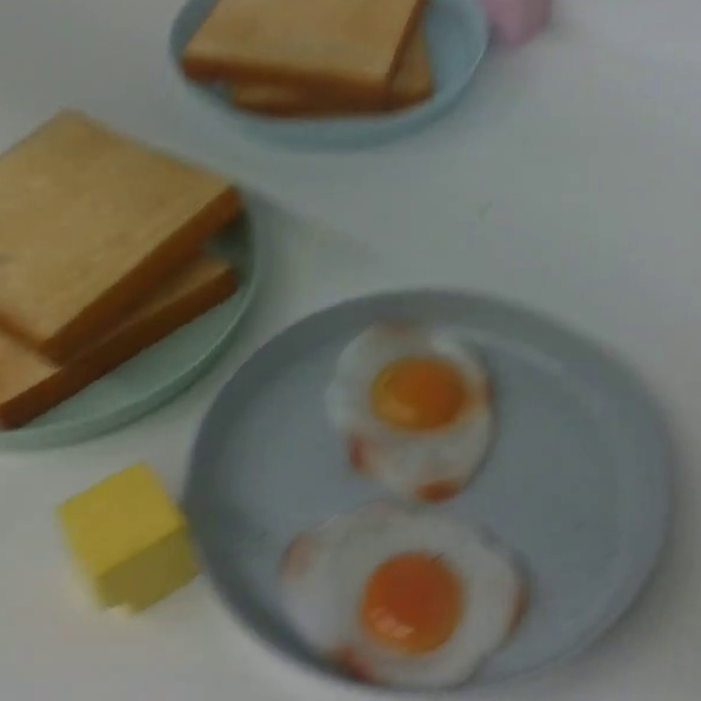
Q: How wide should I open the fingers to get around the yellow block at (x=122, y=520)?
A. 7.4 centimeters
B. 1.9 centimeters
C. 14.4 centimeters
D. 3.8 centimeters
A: D
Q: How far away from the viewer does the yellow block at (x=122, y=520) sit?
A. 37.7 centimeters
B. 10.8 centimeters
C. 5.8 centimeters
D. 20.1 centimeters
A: A
